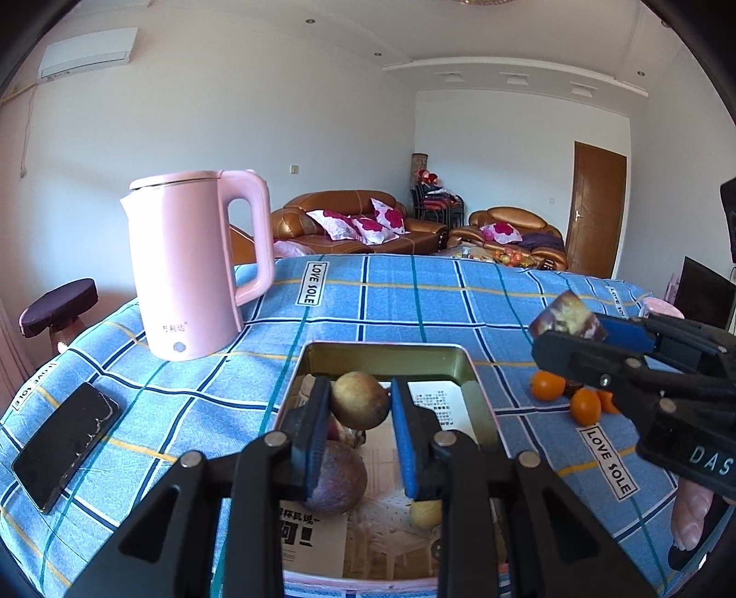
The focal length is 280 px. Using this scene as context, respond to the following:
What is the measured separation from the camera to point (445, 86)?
3.214 metres

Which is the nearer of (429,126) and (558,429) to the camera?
(558,429)

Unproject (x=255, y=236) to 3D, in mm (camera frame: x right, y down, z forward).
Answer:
(-125, -94, 314)

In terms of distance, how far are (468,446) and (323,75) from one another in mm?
3465

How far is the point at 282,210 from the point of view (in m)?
2.402

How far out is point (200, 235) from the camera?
26.4cm

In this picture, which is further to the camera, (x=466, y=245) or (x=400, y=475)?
(x=466, y=245)

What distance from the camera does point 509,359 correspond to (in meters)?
0.304

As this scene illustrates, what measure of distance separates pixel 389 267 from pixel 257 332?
0.754 ft

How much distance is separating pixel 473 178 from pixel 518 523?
14.889 ft

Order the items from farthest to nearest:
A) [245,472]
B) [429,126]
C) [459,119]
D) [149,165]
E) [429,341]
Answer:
[429,126]
[459,119]
[149,165]
[429,341]
[245,472]

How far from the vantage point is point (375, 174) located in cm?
344.7

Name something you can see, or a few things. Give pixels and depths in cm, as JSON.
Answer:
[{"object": "open tin", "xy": [473, 372], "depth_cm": 21.6}, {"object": "kettle", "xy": [193, 262], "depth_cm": 26.6}, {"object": "desk", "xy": [414, 298], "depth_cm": 40.3}, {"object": "brownish round fruit", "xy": [359, 400], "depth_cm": 10.6}]

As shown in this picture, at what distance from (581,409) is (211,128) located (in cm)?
256.6

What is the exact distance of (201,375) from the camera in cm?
26.4

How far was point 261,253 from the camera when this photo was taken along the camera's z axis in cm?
32.3

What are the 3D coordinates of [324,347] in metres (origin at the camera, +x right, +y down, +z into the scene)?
(-0.033, 0.031, 0.260)

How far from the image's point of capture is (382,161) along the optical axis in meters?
3.474
